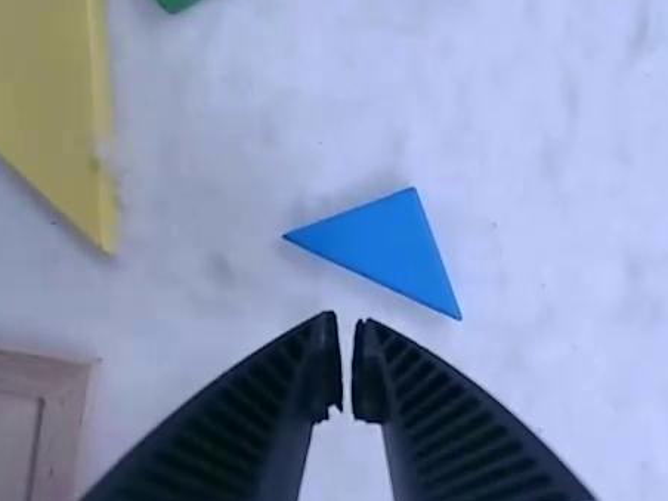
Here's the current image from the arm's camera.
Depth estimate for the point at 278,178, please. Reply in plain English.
I'd estimate 6.7 inches.
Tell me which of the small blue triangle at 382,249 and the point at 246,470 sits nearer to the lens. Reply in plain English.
Pretty sure it's the point at 246,470.
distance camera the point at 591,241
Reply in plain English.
Depth: 6.4 inches.
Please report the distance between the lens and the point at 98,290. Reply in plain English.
It's about 6.9 inches away.
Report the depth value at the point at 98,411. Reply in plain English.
Looks like 6.9 inches.
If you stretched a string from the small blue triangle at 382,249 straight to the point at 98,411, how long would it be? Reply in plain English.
I get 3.3 inches.
